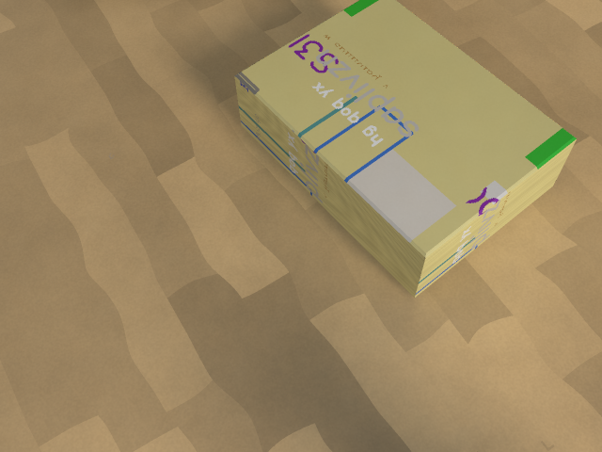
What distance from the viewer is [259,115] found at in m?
0.24

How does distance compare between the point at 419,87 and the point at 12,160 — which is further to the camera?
the point at 12,160

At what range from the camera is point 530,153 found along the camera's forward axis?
0.720ft

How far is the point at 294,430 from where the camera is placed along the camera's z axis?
8.05 inches

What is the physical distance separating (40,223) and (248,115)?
7.9cm

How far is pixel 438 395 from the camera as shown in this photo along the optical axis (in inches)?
8.23

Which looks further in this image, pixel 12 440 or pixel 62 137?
pixel 62 137

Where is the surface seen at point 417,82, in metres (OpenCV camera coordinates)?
(0.038, -0.047, 0.235)

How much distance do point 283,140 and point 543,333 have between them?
0.334 feet

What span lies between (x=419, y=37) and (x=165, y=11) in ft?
0.36

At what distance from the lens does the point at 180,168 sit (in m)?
0.25

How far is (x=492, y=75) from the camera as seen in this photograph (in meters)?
0.24

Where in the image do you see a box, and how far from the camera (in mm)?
(401, 137), 223 mm

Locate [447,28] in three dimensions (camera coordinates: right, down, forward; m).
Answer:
(0.058, -0.078, 0.286)

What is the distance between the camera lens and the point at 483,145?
221 mm

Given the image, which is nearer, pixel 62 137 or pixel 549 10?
pixel 62 137

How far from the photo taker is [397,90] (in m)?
0.23

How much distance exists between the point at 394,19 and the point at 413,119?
1.76 inches
